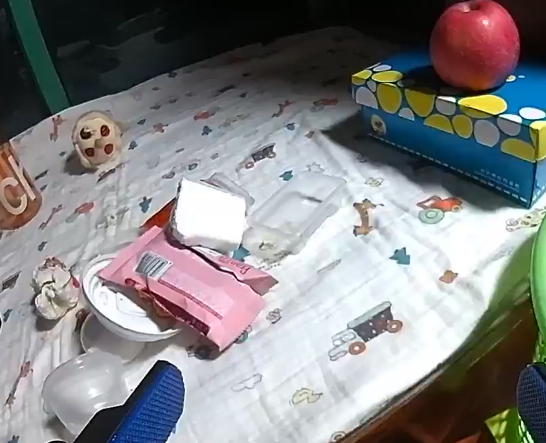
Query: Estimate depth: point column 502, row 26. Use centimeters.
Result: 29.0 centimeters or so.
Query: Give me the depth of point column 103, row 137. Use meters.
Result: 0.586 meters.
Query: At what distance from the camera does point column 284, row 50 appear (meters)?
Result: Maybe 0.795 meters.
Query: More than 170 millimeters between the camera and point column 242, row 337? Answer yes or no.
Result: Yes.
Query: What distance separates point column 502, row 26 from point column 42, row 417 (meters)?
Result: Approximately 0.521 meters.
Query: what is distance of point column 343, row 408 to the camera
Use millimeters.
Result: I'd estimate 227 millimeters.
